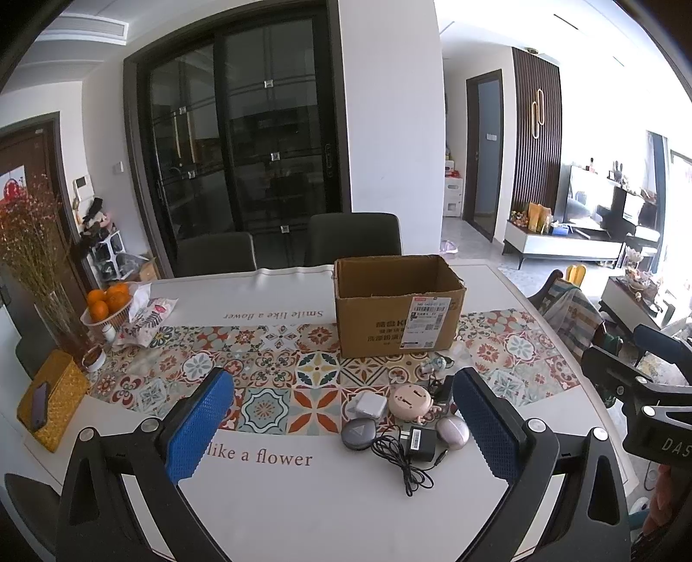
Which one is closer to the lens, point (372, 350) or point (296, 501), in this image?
point (296, 501)
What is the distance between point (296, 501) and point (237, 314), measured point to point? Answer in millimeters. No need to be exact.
490mm
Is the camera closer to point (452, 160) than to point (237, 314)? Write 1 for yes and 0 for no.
0
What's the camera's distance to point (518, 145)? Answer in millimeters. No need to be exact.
1844mm
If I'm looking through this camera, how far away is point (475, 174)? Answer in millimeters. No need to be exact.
3064mm
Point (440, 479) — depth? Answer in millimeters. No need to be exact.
293mm
